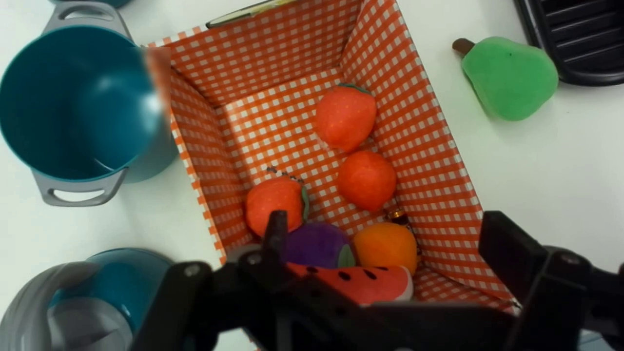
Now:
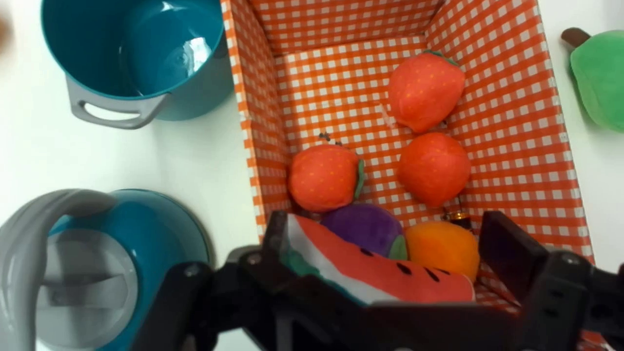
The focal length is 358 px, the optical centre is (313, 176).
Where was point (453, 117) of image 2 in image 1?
[375, 133]
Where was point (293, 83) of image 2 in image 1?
[235, 128]
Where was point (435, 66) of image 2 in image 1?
[349, 98]
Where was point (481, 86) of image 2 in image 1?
[389, 107]
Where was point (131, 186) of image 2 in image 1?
[109, 248]
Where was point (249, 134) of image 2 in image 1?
[200, 192]
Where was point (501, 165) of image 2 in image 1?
[417, 170]
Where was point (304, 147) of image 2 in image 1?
[256, 182]
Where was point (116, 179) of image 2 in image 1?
[94, 244]
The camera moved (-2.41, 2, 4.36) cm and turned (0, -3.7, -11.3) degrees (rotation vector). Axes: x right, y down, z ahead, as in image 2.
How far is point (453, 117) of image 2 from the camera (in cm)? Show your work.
Match in image 1: (375, 133)
Lens distortion: small
With the camera's turn undone = (375, 133) rotated by (0, 3.7, 11.3) degrees = (406, 148)
Parallax in x = 406 - 453 = -47 px
Pixels from centre = 406 - 313 = 93 px
Depth = (focal length * move right - pixels from centre * move ahead) / parallax = (358 * (-2.41) - 93 * 4.36) / (-47) = (-862.78 - 405.48) / (-47) = -1268.26 / (-47) = 27.0 cm
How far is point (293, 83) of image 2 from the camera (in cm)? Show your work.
Match in image 1: (235, 128)
Lens distortion: small
With the camera's turn undone = (235, 128) rotated by (0, 3.7, 11.3) degrees = (270, 117)
Parallax in y = 117 - 83 = 34 px
Pixels from centre = 117 - 176 = -59 px
Depth = (focal length * move down - pixels from centre * move ahead) / parallax = (358 * 2 - (-59) * 4.36) / 34 = (716 - (-257.24)) / 34 = 973.24 / 34 = 28.6 cm
